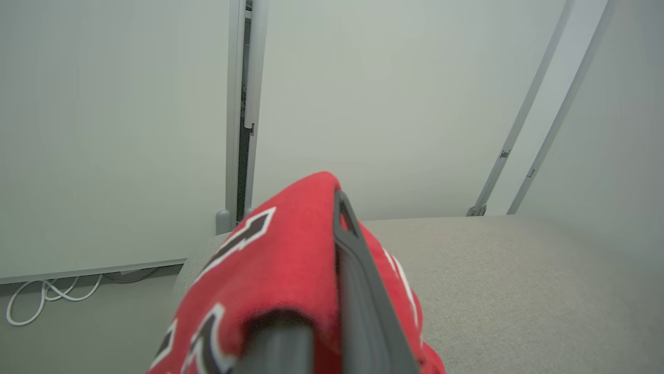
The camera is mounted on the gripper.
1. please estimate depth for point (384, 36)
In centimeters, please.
66 cm.
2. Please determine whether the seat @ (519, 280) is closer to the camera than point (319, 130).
Yep.
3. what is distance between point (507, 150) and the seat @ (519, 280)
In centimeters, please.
81 cm.
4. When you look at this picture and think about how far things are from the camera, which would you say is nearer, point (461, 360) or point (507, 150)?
Point (461, 360).
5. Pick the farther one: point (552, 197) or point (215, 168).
Point (552, 197).
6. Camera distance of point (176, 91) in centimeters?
55 cm.
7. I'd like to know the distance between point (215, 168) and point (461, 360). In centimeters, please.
64 cm.
